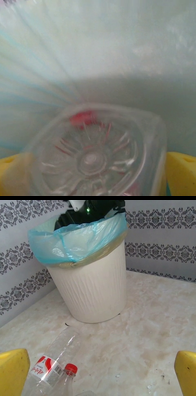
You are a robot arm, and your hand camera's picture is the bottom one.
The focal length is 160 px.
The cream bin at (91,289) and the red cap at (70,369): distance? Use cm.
about 20.2 centimetres
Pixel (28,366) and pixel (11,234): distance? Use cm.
about 62.7 centimetres
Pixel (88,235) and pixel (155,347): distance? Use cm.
about 32.0 centimetres
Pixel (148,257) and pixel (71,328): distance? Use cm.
about 47.2 centimetres
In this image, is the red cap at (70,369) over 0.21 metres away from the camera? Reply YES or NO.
YES
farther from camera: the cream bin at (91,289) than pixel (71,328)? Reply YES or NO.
NO
